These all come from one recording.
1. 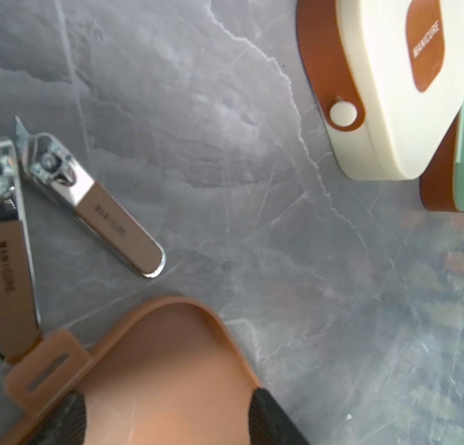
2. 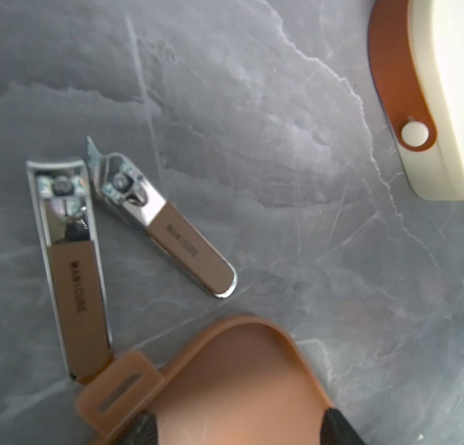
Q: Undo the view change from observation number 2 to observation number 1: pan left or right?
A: Left.
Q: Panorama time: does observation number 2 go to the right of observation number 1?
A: No.
